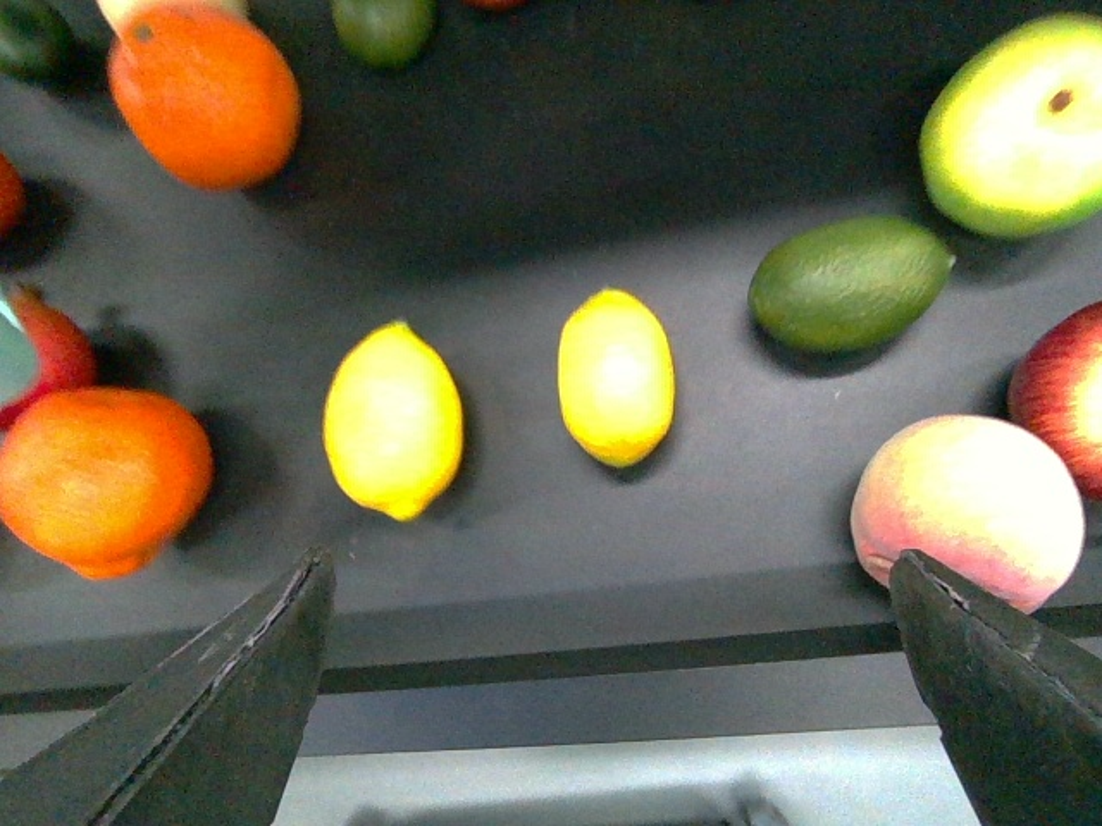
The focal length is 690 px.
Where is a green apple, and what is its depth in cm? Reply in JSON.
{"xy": [1016, 129], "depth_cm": 24.6}
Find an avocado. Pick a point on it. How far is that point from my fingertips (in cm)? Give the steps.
Where the fingertips would meet: pixel (605, 575), depth ≈ 10.0 cm
Avocado: pixel (848, 281), depth ≈ 26.1 cm
Forward = object depth − fingertip depth = 26.1 − 10.0 = 16.1 cm
Right of the fingertips ≈ 10.5 cm
Down from the fingertips ≈ -7.6 cm
Total distance = √(forward² + right² + down²) = √(16.1² + 10.5² + (-7.6)²) = 20.7 cm
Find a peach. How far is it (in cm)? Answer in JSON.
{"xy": [973, 506], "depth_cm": 20.6}
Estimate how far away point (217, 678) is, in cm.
7.1
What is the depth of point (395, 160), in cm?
38.4
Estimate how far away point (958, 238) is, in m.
0.29
